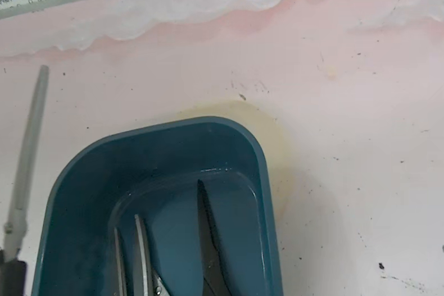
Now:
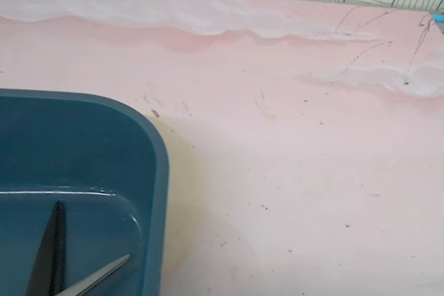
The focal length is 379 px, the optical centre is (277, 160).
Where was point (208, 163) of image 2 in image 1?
[289, 130]
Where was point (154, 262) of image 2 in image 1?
[270, 226]
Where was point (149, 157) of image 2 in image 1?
[250, 151]
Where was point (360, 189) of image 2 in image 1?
[412, 127]
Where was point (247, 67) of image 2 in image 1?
[306, 31]
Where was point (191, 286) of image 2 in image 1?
[294, 224]
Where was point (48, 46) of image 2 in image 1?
[154, 57]
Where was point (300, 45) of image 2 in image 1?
out of view
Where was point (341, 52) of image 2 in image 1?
out of view
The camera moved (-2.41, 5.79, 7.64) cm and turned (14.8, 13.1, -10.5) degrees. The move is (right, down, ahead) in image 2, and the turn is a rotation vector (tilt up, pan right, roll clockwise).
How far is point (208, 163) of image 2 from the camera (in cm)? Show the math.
In image 1: (289, 130)
Lens distortion: small
With the camera's turn undone = (289, 130) rotated by (-14.8, -13.1, 10.5) degrees = (197, 224)
Shift in y = 224 − 163 = 61 px
Pixels from centre = 224 − 160 = 64 px
Depth = (focal length × move down − pixels from centre × move ahead) ÷ shift = (379 × 5.79 − 64 × 7.64) ÷ 61 = (2194.41 − 488.96) ÷ 61 = 1705.45 ÷ 61 = 28.0 cm
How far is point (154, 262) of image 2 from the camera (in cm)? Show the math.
In image 1: (270, 226)
Lens distortion: small, but non-square pixels can throw off triangulation
Depth by eye ≈ 14.5 cm
